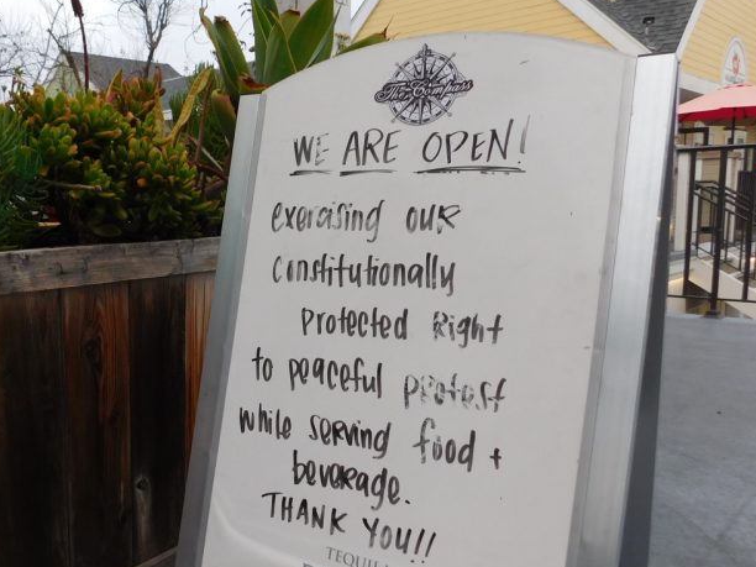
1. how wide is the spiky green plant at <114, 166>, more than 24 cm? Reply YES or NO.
YES.
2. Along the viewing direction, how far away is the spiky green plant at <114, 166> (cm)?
~176.7 cm.
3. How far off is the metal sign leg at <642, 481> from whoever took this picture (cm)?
~149.9 cm.
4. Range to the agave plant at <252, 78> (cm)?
~200.5 cm.
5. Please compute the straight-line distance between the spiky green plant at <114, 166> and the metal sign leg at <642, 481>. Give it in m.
~1.080 m.
